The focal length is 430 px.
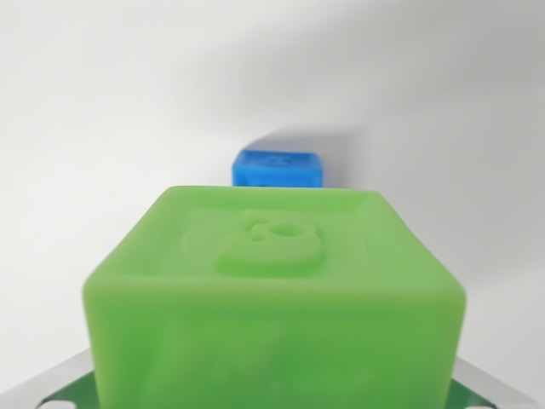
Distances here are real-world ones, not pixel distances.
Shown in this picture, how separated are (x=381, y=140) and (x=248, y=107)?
93mm

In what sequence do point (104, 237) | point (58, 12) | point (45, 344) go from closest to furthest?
point (58, 12) → point (104, 237) → point (45, 344)

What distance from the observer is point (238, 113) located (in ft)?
0.961

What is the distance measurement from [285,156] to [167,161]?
0.276 ft

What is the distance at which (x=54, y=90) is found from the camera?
0.952 feet

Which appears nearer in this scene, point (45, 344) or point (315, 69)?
point (315, 69)

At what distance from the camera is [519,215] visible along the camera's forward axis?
310 millimetres

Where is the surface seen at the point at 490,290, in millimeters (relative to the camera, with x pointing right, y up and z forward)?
(159, -63, 327)

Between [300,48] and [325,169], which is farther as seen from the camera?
[325,169]

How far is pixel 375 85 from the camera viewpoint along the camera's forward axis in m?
0.286

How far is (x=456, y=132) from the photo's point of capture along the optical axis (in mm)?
295

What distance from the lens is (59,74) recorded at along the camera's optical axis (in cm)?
28.7

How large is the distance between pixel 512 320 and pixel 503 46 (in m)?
0.202

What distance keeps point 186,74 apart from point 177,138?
43 millimetres

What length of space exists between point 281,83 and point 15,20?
0.175 m

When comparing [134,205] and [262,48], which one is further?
[134,205]

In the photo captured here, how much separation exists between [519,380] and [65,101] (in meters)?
0.401

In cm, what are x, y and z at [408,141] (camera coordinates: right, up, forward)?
(8.9, 4.4, 29.6)

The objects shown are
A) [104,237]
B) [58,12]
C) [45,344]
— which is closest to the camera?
[58,12]

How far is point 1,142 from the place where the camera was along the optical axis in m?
0.300

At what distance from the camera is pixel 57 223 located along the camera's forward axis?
0.317 m

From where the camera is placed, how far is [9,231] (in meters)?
0.319

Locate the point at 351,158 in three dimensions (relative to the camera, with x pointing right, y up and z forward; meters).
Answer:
(0.050, 0.033, 0.300)
